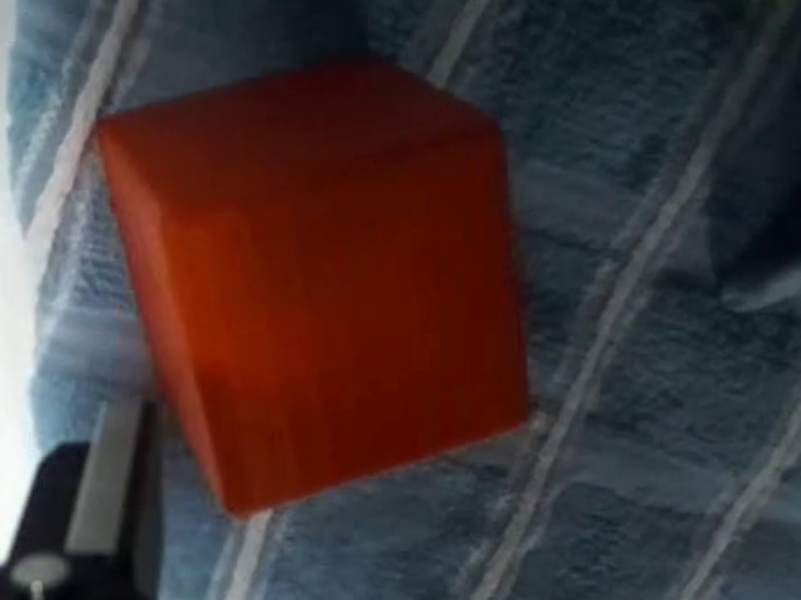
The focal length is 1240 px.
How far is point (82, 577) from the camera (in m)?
0.115
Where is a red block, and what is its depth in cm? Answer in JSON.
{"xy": [303, 183], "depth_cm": 16.4}
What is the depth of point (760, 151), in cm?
23.9
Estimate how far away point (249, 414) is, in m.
0.174
